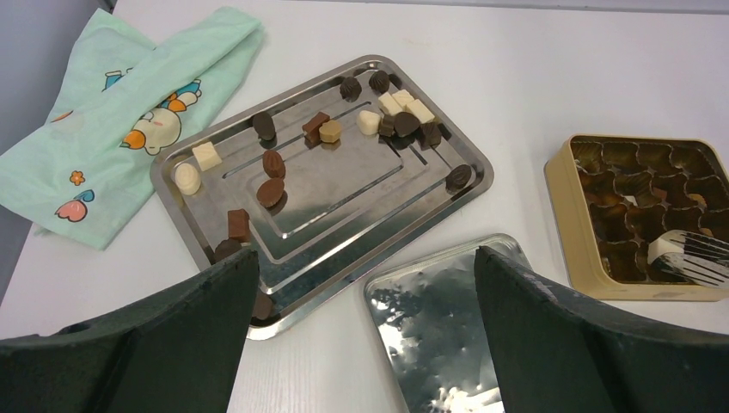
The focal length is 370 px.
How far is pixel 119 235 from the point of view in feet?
1.306

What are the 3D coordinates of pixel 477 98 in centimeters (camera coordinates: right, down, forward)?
(15.0, -15.3, 51.9)

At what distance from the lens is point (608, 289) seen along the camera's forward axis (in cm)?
36.6

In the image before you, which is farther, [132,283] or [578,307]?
[132,283]

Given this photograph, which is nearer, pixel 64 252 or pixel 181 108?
pixel 64 252

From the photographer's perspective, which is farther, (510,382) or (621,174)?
(621,174)

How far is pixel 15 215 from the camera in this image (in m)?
0.410

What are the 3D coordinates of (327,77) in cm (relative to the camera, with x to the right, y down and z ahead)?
(-5.9, -17.7, 50.5)

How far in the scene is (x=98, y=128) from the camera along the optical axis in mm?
414

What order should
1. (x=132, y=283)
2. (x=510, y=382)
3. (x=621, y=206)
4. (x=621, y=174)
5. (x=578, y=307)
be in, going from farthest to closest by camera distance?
1. (x=621, y=174)
2. (x=621, y=206)
3. (x=132, y=283)
4. (x=510, y=382)
5. (x=578, y=307)

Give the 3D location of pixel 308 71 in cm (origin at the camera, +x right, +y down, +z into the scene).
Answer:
(-8.7, -19.1, 52.0)

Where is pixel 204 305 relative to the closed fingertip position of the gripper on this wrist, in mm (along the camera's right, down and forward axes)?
(-42, 7, -51)

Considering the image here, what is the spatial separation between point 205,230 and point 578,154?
44.2 cm

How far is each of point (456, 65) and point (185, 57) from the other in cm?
36.9

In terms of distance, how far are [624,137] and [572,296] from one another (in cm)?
43.3

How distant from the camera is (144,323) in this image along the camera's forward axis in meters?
0.076

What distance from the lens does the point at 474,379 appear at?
35.7 centimetres

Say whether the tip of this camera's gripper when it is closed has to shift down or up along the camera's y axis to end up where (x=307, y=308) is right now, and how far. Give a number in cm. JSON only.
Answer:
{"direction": "down", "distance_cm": 8.2}

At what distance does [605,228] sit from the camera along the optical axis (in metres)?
0.407

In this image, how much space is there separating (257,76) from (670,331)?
1.740 feet

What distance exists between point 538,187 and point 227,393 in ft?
1.435

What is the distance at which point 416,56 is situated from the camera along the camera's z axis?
0.547m

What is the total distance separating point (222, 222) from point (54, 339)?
36.4cm

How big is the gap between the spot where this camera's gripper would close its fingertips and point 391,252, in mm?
256

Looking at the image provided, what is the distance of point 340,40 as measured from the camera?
21.70 inches

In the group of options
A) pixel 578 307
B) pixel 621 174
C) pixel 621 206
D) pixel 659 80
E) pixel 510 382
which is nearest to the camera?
pixel 578 307

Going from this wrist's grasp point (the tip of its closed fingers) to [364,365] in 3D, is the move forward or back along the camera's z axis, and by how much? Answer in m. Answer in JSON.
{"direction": "forward", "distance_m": 0.209}
